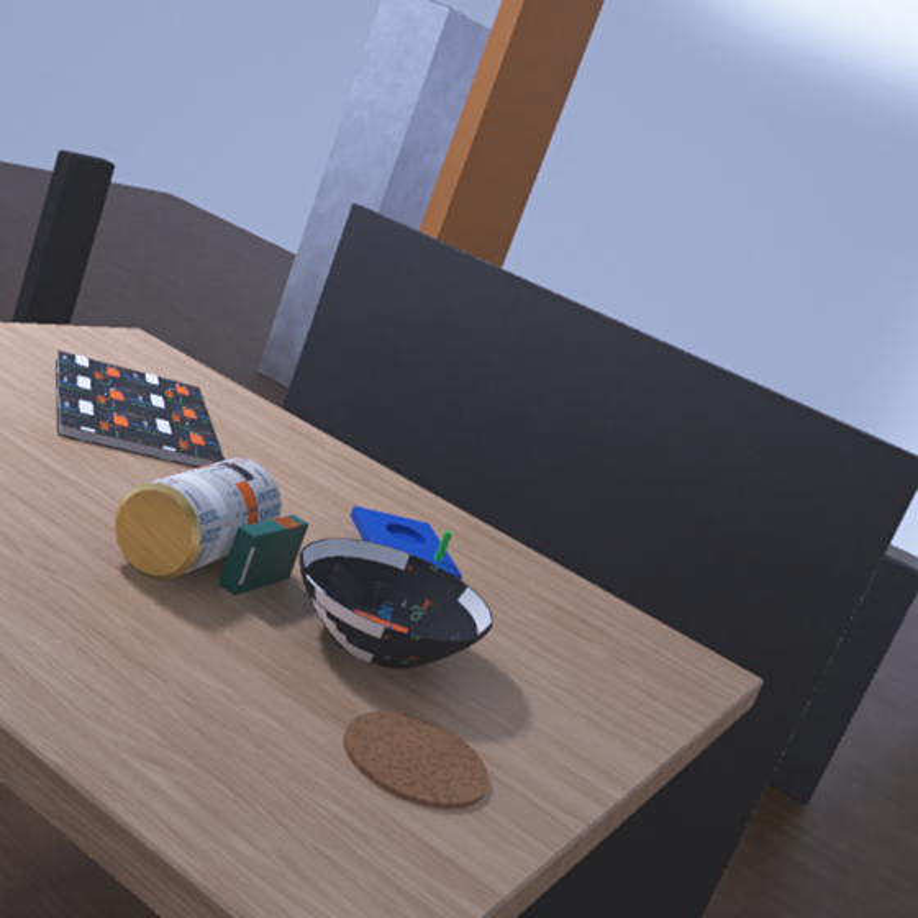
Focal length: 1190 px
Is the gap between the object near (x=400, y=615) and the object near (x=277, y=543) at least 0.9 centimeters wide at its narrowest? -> Yes.
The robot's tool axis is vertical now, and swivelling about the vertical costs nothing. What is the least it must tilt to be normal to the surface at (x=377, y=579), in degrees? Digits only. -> 50
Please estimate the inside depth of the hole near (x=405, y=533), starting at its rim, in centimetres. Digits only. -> 0.7
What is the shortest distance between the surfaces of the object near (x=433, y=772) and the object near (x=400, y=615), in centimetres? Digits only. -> 4.4
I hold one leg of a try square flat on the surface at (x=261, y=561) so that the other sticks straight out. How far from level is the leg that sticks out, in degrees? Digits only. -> 0
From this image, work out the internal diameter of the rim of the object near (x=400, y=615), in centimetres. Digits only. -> 13.9
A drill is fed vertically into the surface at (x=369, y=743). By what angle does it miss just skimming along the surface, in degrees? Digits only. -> 90
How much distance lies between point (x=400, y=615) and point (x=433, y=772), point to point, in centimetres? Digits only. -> 19.6
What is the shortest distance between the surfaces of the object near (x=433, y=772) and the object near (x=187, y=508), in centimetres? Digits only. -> 15.8
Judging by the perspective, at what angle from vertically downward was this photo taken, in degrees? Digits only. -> 75
